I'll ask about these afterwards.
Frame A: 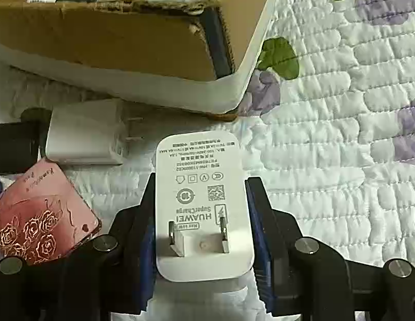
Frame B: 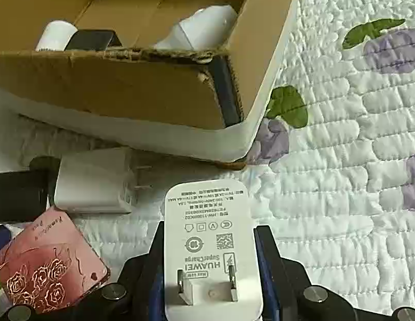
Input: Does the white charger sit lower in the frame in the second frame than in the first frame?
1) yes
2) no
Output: 1)
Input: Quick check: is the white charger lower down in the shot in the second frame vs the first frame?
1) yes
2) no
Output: 1)
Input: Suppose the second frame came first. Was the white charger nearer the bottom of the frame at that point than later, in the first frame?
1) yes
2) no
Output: 1)
